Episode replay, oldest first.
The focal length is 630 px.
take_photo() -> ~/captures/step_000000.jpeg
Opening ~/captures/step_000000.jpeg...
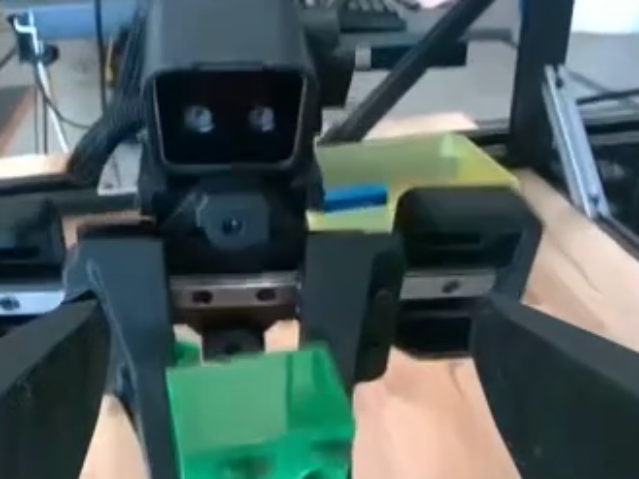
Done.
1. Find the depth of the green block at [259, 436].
11.3 centimeters, roughly.
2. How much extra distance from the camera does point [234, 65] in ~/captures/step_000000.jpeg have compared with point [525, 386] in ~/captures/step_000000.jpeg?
6.9 centimeters, approximately.
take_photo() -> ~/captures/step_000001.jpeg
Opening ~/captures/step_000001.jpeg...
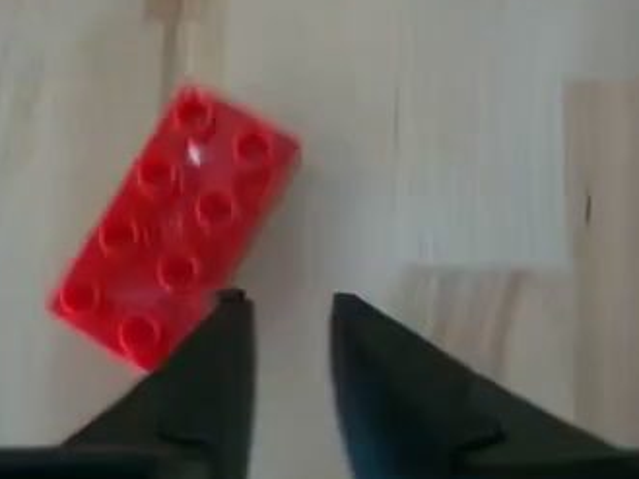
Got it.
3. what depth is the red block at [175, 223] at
About 14.1 centimeters.
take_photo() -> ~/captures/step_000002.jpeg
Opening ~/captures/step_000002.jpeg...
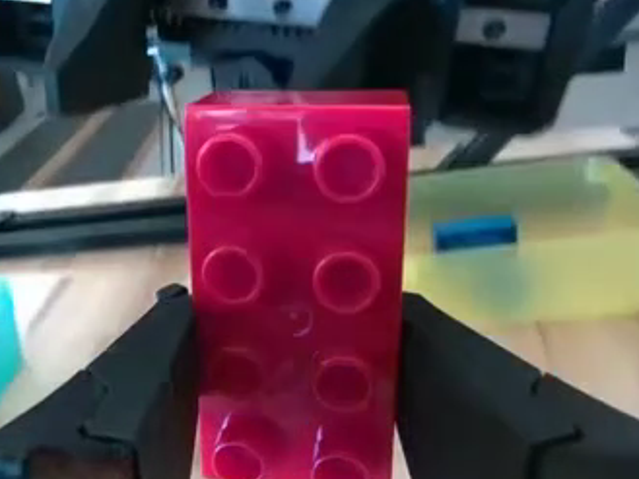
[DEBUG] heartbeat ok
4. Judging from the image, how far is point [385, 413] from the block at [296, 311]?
Somewhere around 2.1 centimeters.
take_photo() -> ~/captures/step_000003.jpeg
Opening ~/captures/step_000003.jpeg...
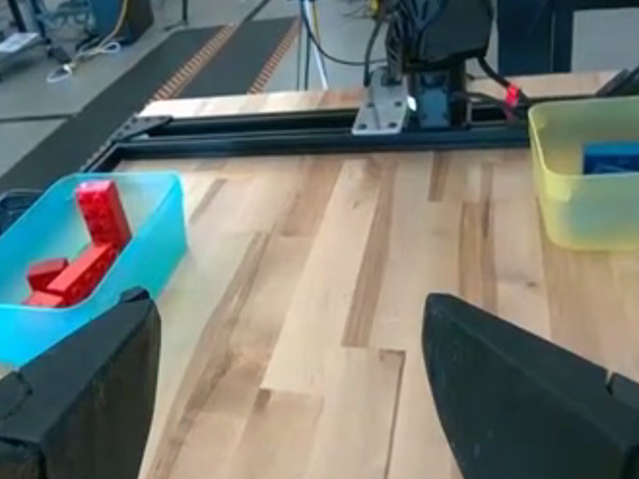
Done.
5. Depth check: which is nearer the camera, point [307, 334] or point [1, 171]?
The closer one is point [307, 334].
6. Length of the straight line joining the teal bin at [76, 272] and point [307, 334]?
Looks like 19.2 centimeters.
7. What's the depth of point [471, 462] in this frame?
Roughly 9.4 centimeters.
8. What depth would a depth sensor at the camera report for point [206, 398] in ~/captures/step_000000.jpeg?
11.8 centimeters from the camera.
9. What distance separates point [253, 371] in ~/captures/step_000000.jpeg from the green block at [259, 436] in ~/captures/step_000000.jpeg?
They're about 1.4 centimeters apart.
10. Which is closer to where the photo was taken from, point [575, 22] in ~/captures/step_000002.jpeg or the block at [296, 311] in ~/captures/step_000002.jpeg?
Closer: the block at [296, 311] in ~/captures/step_000002.jpeg
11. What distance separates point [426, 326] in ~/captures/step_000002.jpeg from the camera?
9.3 centimeters, roughly.
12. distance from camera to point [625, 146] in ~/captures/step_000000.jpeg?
About 65.6 centimeters from the camera.
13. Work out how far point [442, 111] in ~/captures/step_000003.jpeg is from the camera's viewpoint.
I'd say 63.3 centimeters.
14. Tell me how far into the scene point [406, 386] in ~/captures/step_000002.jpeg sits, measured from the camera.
About 9.4 centimeters from the camera.
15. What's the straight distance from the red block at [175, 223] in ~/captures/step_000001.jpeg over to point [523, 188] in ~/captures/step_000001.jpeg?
It comes to 8.7 centimeters.
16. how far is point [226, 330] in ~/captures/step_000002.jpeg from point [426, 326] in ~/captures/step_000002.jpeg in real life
Best guess: 3.0 centimeters.
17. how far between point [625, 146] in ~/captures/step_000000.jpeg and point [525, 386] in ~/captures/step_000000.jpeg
About 63.2 centimeters, straight-line.
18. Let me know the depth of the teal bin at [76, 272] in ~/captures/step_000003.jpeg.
Roughly 48.3 centimeters from the viewpoint.
